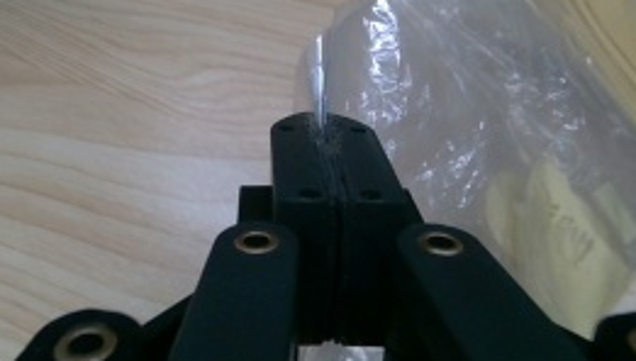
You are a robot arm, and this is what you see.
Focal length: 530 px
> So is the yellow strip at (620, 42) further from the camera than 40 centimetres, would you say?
No.
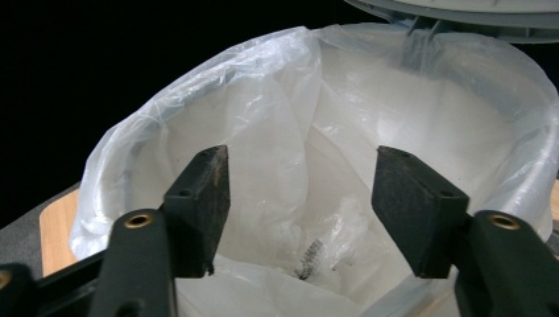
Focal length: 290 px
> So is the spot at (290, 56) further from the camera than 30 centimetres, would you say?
No.
